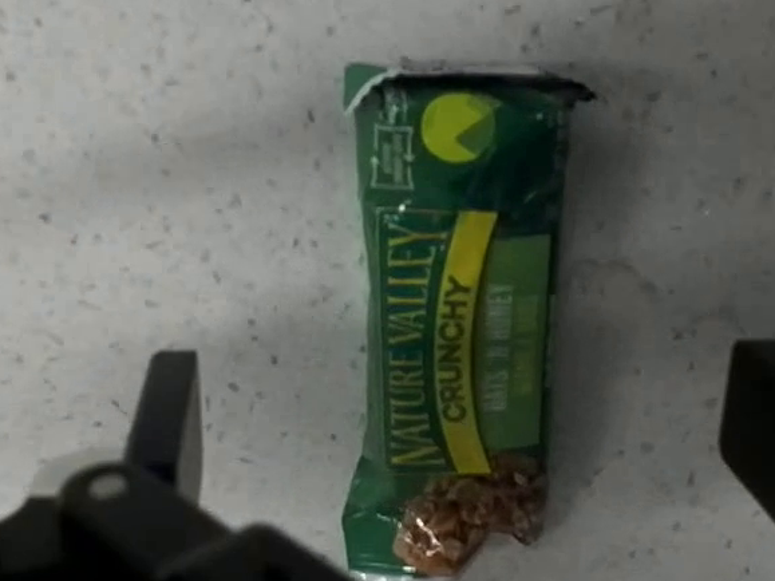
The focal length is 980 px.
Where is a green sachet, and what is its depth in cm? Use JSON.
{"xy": [457, 127], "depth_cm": 19.8}
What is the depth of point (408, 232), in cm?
20.6
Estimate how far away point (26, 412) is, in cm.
24.8
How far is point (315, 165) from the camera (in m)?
0.220
